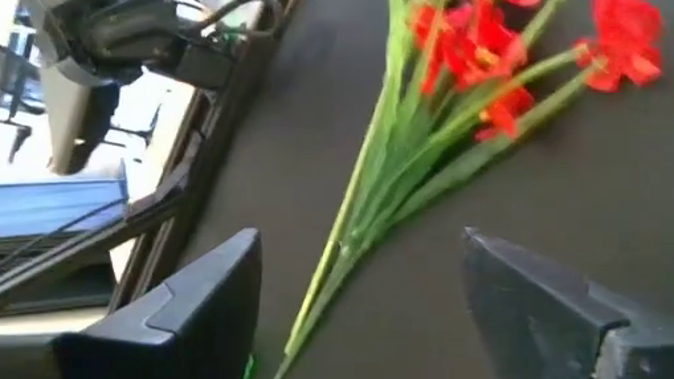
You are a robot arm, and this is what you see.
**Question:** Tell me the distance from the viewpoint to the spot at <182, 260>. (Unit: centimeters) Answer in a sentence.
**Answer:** The spot at <182, 260> has a depth from the camera of 44.7 cm.

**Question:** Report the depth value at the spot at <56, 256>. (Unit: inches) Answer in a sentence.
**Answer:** The spot at <56, 256> is at a depth of 15.6 in.

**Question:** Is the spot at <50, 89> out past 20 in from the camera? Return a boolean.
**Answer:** True

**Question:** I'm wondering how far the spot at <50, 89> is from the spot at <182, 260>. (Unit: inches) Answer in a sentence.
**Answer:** The spot at <50, 89> lies at a distance from the spot at <182, 260> of about 23.3 in.

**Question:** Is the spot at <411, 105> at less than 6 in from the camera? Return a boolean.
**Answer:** False

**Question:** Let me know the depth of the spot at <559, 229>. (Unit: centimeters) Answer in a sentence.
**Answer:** From the viewpoint of this photo, the spot at <559, 229> is 18.2 cm away.

